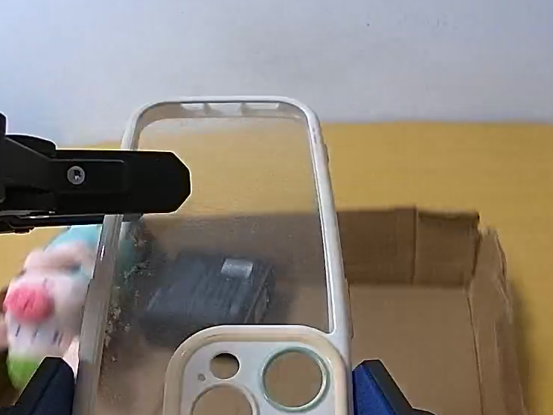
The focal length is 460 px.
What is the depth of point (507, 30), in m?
0.625
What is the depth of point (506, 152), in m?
0.617
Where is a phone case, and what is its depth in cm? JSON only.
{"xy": [213, 387], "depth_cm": 11.1}
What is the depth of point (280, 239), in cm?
14.2
